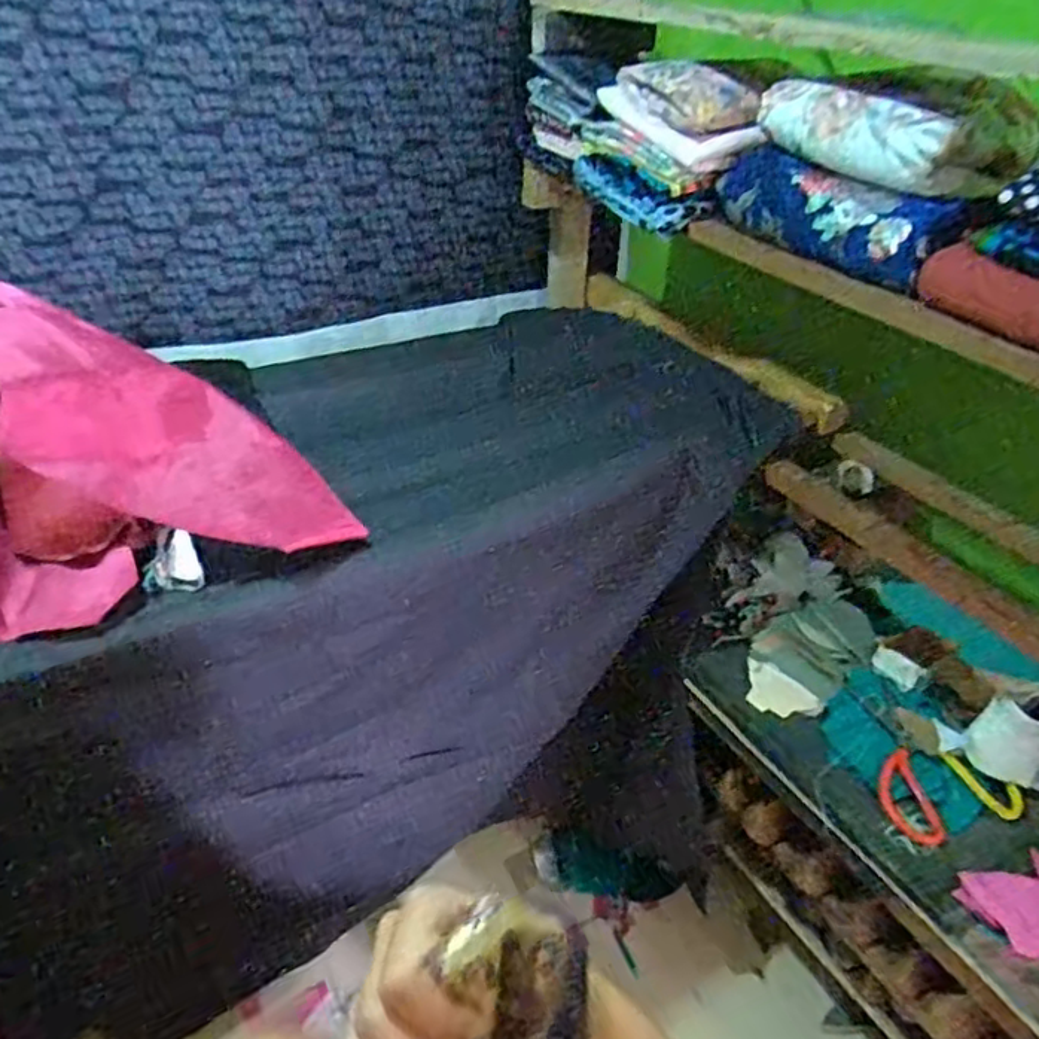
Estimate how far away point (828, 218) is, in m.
0.88
